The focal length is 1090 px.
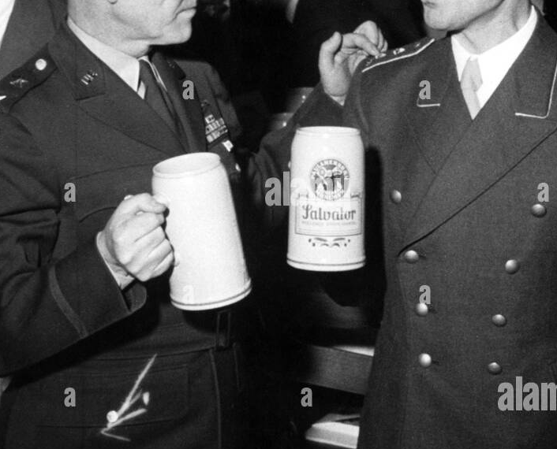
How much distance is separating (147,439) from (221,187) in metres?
0.61

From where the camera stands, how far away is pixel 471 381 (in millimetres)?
1919

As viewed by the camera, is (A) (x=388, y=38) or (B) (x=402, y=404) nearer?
(B) (x=402, y=404)

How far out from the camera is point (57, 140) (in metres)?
1.84

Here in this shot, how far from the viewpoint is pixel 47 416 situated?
194 cm

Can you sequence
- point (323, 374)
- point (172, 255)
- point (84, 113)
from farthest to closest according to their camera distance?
1. point (323, 374)
2. point (84, 113)
3. point (172, 255)

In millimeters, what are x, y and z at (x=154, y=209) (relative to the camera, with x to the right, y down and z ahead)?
(-176, -22, 1554)

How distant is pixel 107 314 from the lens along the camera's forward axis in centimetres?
172

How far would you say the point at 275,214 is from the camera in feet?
7.32

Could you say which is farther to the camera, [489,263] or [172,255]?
[489,263]

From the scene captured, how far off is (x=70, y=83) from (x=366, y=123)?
0.56 m

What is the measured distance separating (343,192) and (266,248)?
2.12 feet

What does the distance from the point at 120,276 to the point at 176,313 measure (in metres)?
0.26

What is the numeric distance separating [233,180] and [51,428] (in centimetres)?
56

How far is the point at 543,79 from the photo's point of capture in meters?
1.92

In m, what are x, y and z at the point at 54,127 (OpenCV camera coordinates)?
(-0.38, -0.16, 1.84)

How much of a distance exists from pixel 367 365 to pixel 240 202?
1.55ft

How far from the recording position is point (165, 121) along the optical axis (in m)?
1.93

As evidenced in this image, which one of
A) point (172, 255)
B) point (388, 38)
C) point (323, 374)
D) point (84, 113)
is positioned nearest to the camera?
point (172, 255)

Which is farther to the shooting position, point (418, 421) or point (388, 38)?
point (388, 38)

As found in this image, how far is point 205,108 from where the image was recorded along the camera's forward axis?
2.10 meters

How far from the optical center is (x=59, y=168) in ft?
6.01

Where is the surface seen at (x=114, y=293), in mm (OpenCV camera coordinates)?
(-253, 107, 1697)
